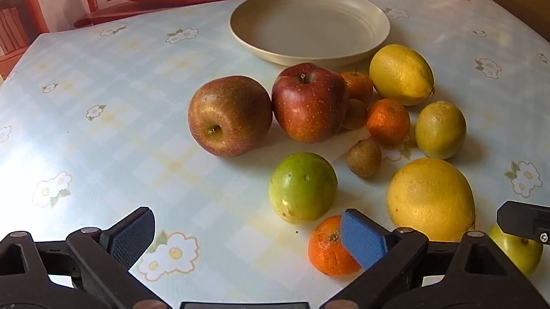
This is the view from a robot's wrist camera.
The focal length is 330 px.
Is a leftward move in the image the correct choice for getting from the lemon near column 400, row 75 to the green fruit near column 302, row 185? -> yes
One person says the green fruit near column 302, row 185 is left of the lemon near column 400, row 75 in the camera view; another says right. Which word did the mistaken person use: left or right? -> right
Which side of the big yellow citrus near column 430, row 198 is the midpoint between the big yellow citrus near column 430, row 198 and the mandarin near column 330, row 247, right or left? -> left
